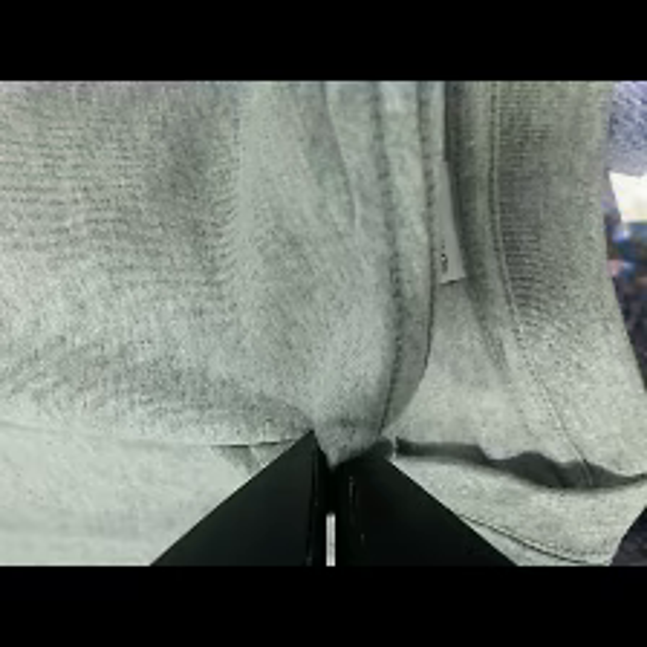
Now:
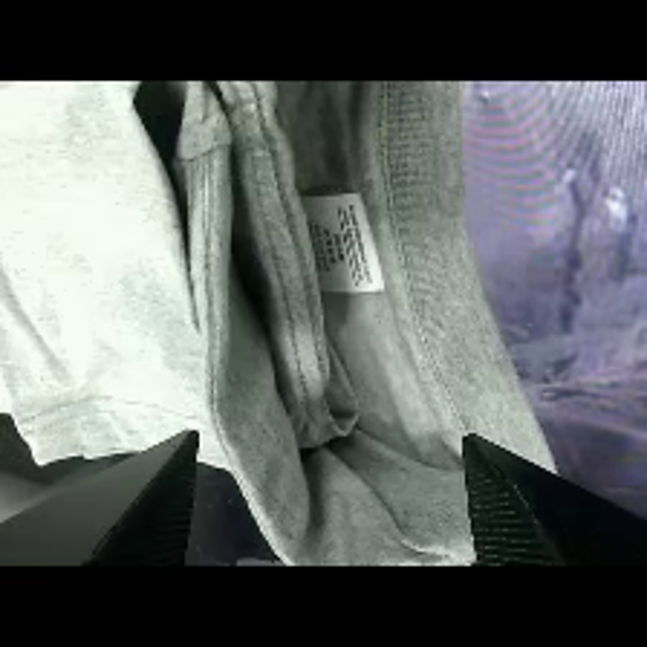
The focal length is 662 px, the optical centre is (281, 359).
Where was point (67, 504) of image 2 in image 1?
on the gripper
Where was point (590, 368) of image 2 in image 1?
out of view
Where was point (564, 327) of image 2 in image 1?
out of view
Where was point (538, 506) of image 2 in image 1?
on the gripper
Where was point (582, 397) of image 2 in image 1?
out of view
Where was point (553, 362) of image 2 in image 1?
out of view
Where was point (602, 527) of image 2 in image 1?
on the gripper
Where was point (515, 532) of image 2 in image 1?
on the gripper
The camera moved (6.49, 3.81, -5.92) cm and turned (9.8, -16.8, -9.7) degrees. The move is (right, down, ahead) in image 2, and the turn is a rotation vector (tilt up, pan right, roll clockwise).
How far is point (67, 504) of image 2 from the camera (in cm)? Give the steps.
In image 1: it moves with the camera, so can't triangulate
Depth: about 12.3 cm
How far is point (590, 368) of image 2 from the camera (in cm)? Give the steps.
In image 1: out of view, so can't triangulate
Depth: about 17.9 cm
